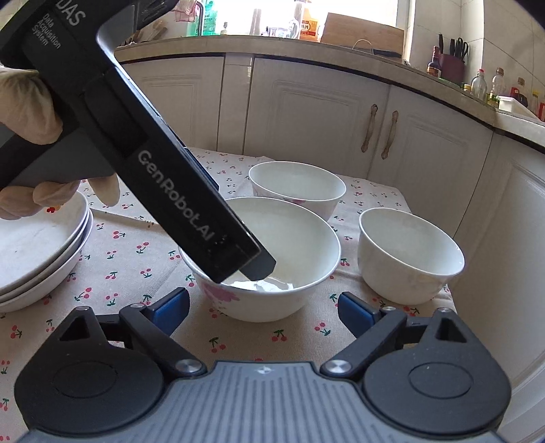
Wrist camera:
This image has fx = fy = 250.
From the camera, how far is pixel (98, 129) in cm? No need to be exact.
6 centimeters
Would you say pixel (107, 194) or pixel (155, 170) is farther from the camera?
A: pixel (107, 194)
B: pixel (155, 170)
A: pixel (107, 194)
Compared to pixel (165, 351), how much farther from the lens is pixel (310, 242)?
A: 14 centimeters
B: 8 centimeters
A: 14 centimeters
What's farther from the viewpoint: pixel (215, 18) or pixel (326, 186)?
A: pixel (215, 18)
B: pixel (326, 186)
A: pixel (215, 18)
